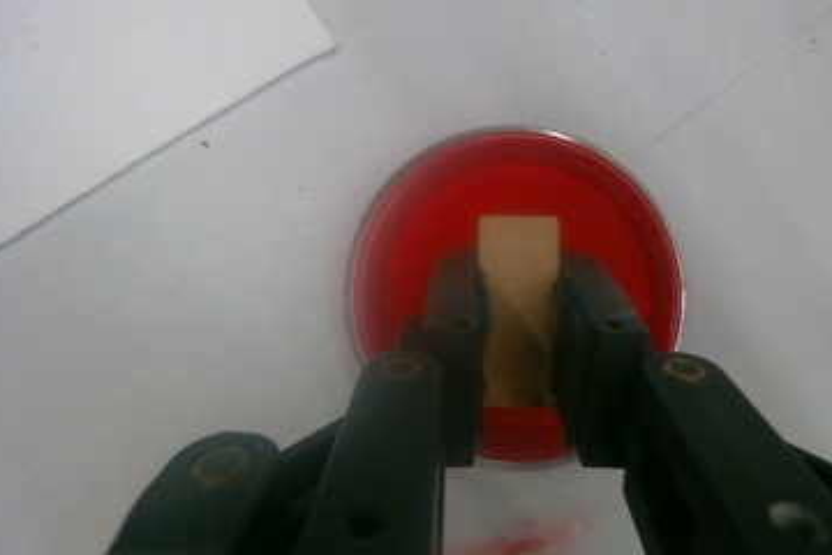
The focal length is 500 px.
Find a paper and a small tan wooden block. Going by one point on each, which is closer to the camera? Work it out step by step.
Paper: at (112, 72), depth ≈ 12.6 cm
Small tan wooden block: at (516, 237), depth ≈ 9.3 cm
Compare the depths: 9.3 < 12.6
Closer: small tan wooden block
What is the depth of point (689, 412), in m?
0.062
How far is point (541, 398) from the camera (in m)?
0.095
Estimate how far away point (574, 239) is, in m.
0.120
